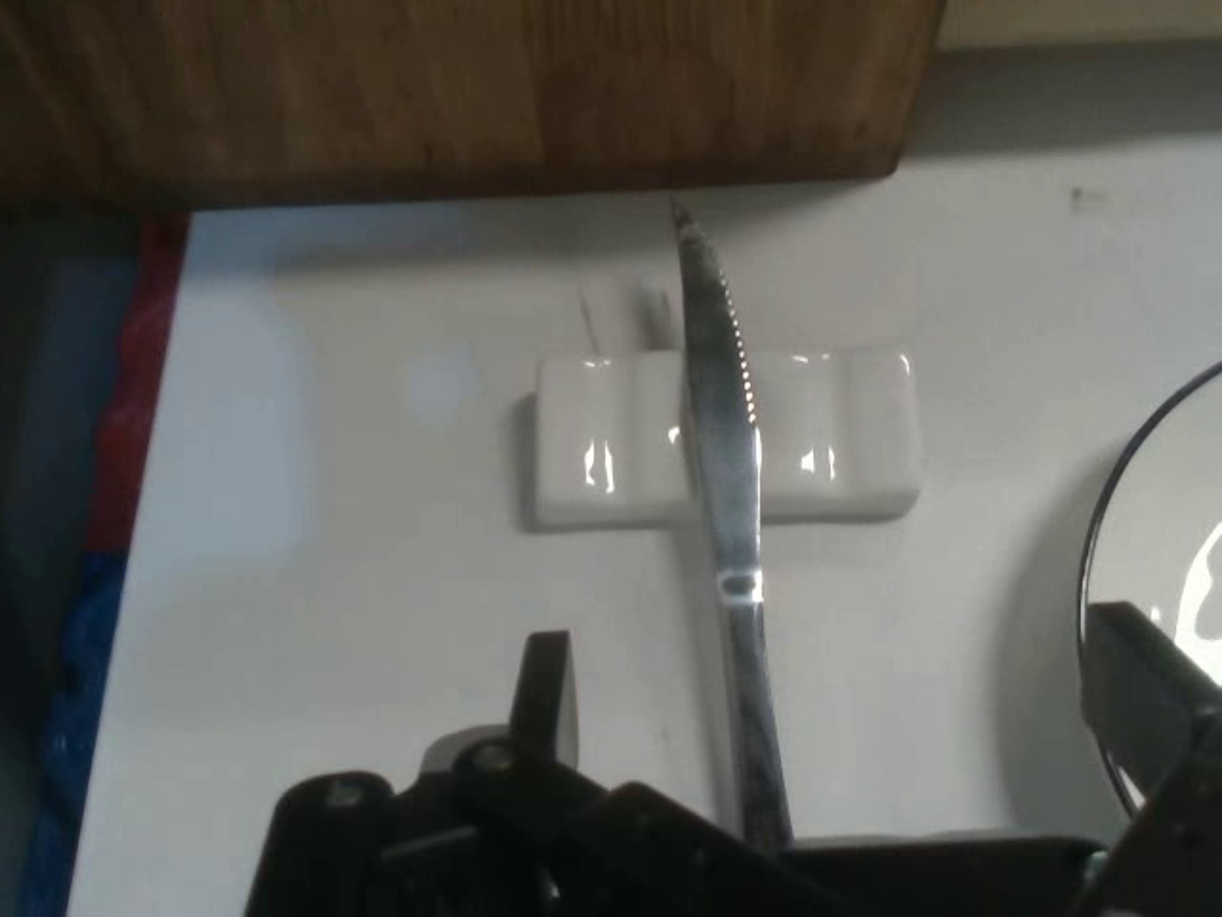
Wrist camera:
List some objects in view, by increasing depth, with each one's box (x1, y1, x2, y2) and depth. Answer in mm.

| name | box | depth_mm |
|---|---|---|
| white plate | [1079, 363, 1222, 812] | 286 |
| silver table knife | [672, 203, 792, 852] | 304 |
| white ceramic cutlery rest | [535, 346, 922, 529] | 307 |

